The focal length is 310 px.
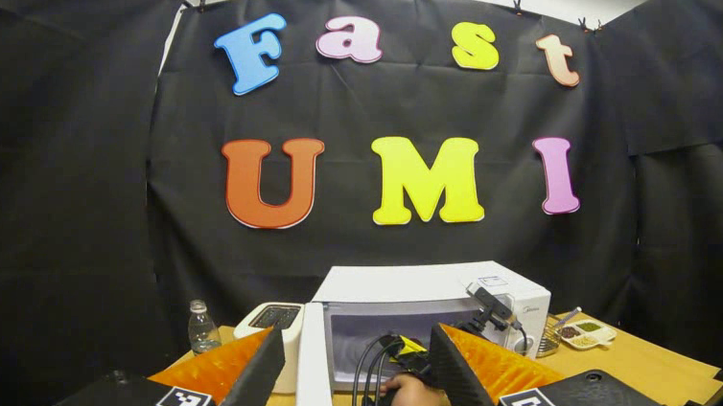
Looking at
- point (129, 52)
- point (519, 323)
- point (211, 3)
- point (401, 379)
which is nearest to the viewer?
point (401, 379)

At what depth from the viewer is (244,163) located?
2.933 ft

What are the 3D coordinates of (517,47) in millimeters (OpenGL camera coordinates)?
(612, 690, -939)

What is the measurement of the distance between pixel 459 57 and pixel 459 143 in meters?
0.375

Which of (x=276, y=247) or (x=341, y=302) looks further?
(x=276, y=247)

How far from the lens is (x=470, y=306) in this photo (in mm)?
439

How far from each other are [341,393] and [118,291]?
0.741 m

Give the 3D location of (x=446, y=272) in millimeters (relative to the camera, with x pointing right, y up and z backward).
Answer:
(185, -174, -636)

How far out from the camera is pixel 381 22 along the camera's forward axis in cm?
94.6

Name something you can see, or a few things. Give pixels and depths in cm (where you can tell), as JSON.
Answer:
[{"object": "small compartmented tray", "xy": [587, 332], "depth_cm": 56.9}, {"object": "clear plastic water bottle", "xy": [201, 327]}, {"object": "light wooden table", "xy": [658, 368]}, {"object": "white appliance", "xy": [272, 321]}]

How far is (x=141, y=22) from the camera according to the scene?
0.672 m

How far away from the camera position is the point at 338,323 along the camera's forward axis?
46.4cm

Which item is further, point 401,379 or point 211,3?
point 211,3

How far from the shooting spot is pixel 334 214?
0.895 metres

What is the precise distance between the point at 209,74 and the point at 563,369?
4.671 feet

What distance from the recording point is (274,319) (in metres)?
0.539

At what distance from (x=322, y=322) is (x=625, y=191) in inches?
46.81

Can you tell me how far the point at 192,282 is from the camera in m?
0.871
